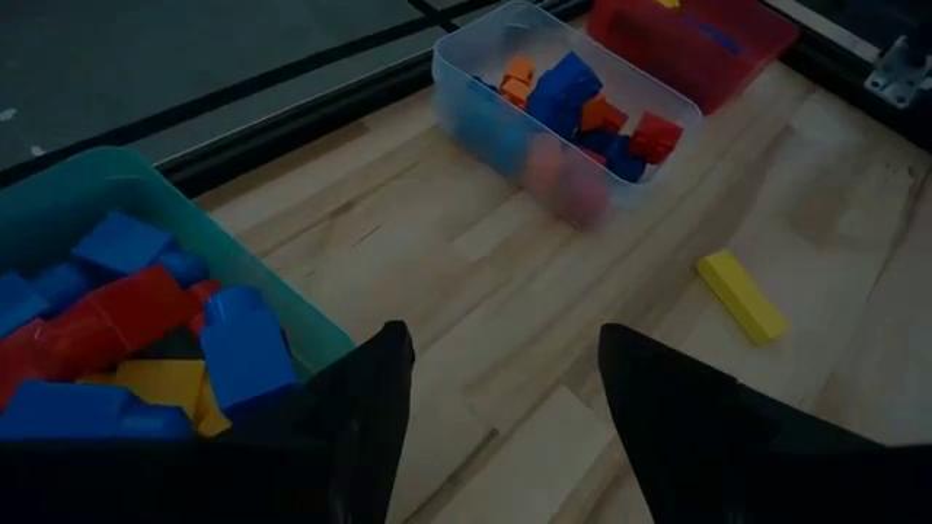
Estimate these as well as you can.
[request] How long is the yellow block located at [762, 320], measured along its longest visible side? Tell me briefly.
[reply] 7.1 cm, roughly.
[request] I need the width of the yellow block located at [762, 320]. Tell me briefly.
[reply] Something like 2.8 cm.
[request] Please determine how far apart the small blue block located at [248, 358] and the yellow block located at [762, 320] are. Tell me briefly.
[reply] My estimate is 32.8 cm.
[request] Would you say the yellow block located at [762, 320] or the small blue block located at [248, 358] is farther from the camera? Tell me briefly.
[reply] The yellow block is further away.
